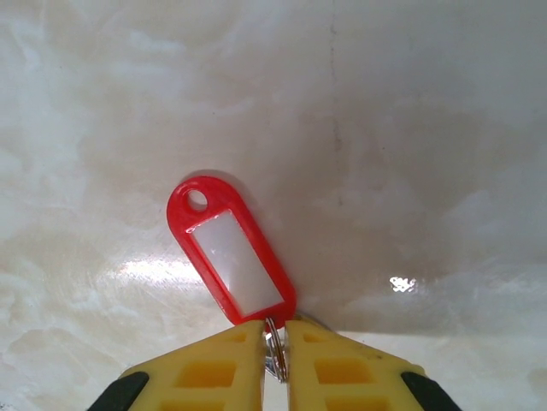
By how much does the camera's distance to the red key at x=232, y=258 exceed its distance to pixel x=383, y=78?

2.2 cm

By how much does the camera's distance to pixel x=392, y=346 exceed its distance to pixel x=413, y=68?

2.6 cm

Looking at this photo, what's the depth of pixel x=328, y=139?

7.9 cm

